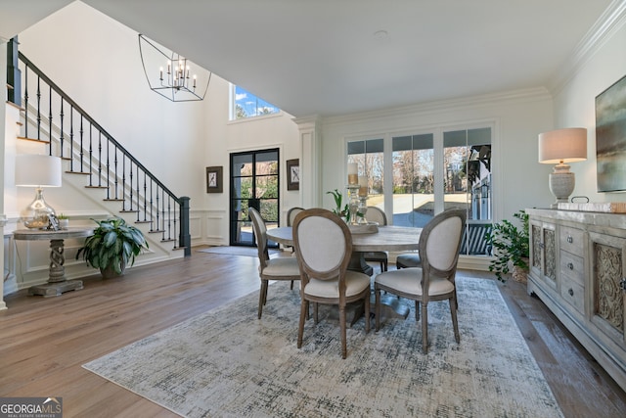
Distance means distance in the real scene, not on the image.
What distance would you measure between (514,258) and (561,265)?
1.46 m

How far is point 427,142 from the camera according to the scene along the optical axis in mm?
4531

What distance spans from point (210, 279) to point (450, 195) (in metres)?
3.69

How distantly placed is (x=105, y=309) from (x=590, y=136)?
15.7 ft

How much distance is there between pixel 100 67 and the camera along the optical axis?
5.06 meters

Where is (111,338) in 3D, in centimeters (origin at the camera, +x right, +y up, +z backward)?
(-146, -93, -206)

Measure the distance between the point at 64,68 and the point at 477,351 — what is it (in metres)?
6.59

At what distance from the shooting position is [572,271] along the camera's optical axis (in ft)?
6.45

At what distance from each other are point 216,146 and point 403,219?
4.82 metres

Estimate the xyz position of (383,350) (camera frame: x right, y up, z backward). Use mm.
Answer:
(464, -928, -1862)

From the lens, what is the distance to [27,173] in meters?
2.84

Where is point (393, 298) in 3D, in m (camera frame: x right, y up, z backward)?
(0.78, -0.86, -2.77)

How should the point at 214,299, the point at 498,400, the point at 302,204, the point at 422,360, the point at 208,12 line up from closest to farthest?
the point at 498,400
the point at 422,360
the point at 208,12
the point at 214,299
the point at 302,204

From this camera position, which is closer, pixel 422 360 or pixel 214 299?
pixel 422 360

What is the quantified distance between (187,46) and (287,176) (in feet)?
11.6

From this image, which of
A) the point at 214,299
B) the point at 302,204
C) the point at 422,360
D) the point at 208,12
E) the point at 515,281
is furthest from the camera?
the point at 302,204

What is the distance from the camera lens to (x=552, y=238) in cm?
241

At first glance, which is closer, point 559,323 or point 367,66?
point 559,323

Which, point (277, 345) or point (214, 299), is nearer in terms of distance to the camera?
point (277, 345)

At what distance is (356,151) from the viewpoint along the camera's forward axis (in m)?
5.09

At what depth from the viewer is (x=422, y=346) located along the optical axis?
1911 millimetres

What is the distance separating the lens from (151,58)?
5.96m

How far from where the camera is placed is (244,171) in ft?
22.2
